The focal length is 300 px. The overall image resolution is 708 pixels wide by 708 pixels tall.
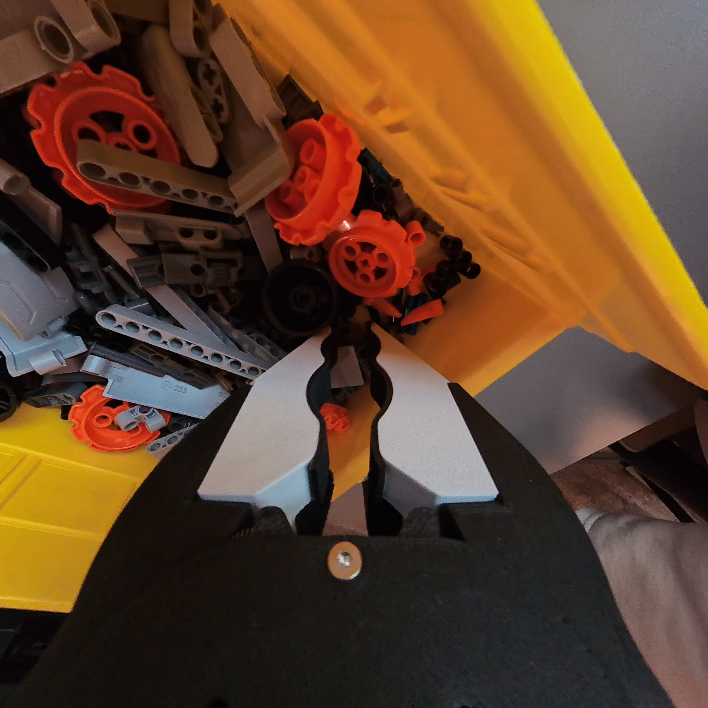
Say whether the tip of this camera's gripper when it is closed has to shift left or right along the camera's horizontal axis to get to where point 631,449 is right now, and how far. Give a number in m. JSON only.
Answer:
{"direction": "right", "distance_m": 0.411}

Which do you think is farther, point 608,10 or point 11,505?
point 11,505

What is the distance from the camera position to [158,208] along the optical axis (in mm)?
105

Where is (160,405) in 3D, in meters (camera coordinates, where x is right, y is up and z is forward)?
(-0.097, -0.026, 0.148)

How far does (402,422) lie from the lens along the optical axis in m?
0.08

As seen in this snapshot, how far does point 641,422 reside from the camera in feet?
0.79

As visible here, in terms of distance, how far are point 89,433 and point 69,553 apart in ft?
0.16

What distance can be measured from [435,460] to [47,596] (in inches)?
6.49

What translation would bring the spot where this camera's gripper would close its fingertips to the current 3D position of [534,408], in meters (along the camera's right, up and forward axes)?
(0.136, -0.055, 0.071)

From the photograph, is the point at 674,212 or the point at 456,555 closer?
the point at 456,555

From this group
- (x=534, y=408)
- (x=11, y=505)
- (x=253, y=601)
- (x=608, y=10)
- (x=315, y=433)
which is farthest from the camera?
(x=534, y=408)

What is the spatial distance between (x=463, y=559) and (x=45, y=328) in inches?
6.29

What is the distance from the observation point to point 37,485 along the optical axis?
134mm

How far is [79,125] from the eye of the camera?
0.276 ft

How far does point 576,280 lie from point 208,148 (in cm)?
10.7

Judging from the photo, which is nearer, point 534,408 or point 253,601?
point 253,601

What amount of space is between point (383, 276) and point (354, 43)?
8.2 centimetres

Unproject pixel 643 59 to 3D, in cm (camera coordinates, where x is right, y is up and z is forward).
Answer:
(10.5, 10.7, 10.8)

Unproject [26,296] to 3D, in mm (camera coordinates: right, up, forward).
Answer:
(-114, 20, 104)

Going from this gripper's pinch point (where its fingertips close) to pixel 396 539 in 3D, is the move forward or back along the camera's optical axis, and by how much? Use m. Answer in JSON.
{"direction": "back", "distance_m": 0.100}

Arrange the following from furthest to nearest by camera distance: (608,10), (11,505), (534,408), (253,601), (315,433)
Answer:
(534,408) → (11,505) → (608,10) → (315,433) → (253,601)

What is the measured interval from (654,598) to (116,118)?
0.36m

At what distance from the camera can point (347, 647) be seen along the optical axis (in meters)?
0.04

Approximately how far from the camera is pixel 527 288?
11.1cm

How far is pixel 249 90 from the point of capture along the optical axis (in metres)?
0.08

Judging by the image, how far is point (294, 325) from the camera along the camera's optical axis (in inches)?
4.83

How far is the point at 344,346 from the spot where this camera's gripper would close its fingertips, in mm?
15
